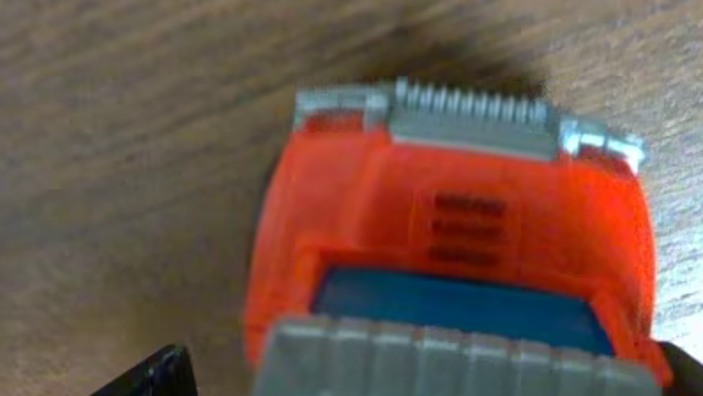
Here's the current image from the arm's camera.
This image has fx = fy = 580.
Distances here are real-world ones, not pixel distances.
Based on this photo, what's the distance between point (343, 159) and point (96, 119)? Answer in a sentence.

My estimate is 6.7 centimeters.

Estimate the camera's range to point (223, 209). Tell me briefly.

Somewhere near 12.3 centimeters.

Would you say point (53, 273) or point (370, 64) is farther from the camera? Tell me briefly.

Point (53, 273), by depth.

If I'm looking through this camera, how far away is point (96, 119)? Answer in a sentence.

I'd estimate 12.3 centimeters.

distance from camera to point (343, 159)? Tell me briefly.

Maybe 8.1 centimeters.

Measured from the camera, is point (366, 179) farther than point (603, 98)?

nope

